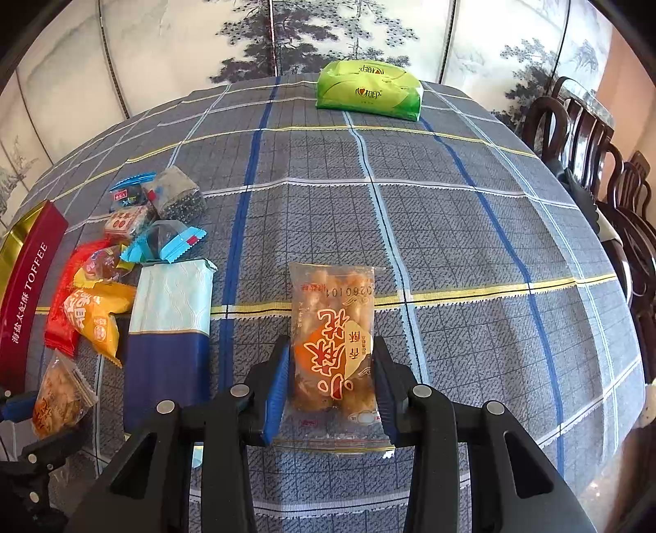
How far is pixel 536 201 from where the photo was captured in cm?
20.1

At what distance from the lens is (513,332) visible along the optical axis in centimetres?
12.9

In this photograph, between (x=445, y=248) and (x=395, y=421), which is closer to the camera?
(x=395, y=421)

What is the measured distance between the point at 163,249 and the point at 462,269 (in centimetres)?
19.6

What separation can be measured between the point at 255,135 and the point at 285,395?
0.856ft

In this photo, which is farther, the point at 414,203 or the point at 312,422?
the point at 414,203

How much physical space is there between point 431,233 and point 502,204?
101 millimetres

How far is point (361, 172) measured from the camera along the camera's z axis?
202 mm

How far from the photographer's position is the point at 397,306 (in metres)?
0.14

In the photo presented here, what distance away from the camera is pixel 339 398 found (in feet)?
0.33

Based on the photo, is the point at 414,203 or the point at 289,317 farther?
the point at 414,203

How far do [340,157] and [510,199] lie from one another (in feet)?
0.58

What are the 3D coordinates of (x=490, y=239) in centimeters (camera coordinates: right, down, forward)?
(12.8, -3.0, 16.8)

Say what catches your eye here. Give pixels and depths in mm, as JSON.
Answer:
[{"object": "green tissue pack", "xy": [369, 90], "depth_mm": 241}, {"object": "checked tablecloth", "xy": [451, 229], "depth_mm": 172}]

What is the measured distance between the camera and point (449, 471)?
4.3 cm

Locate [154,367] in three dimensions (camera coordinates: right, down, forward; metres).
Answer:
(-0.092, 0.047, 0.103)

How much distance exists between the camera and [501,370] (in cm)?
11.8

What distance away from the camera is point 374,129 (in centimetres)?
24.8
